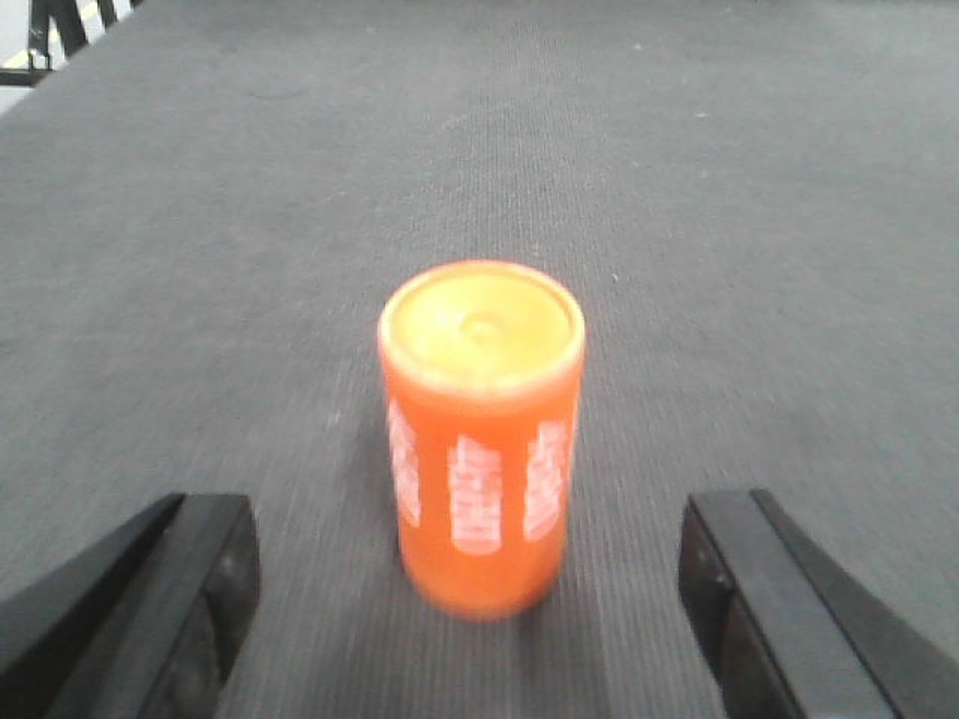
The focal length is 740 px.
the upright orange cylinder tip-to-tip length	0.087 m
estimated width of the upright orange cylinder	0.041 m
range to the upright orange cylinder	0.147 m
